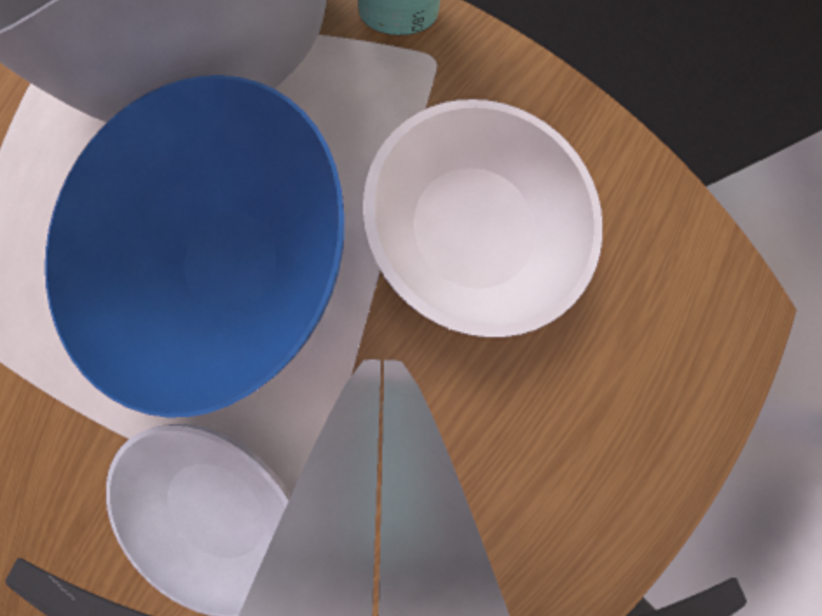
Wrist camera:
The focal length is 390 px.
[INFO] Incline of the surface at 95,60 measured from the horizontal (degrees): 89
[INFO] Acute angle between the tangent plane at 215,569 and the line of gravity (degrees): 65
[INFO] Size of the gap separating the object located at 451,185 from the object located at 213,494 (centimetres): 10.1
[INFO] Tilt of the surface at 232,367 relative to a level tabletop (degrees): 56
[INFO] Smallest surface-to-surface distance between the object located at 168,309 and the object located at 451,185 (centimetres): 1.4
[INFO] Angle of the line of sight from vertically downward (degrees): 5
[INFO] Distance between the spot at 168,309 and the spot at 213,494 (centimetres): 10.6
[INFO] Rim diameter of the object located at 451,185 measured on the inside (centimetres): 10.6
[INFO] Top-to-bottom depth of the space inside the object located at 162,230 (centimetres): 6.8
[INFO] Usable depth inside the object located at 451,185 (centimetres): 3.2
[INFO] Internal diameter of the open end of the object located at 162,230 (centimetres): 13.8
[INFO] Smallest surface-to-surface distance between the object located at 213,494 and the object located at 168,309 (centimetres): 2.4
